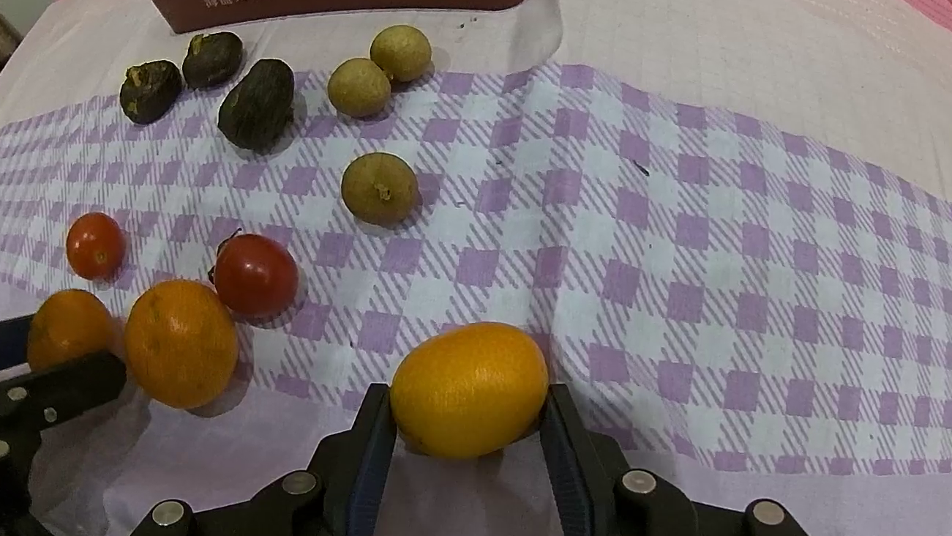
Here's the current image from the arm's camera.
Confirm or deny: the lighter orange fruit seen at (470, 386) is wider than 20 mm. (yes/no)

Yes

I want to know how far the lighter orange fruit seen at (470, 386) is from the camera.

Roughly 100 mm

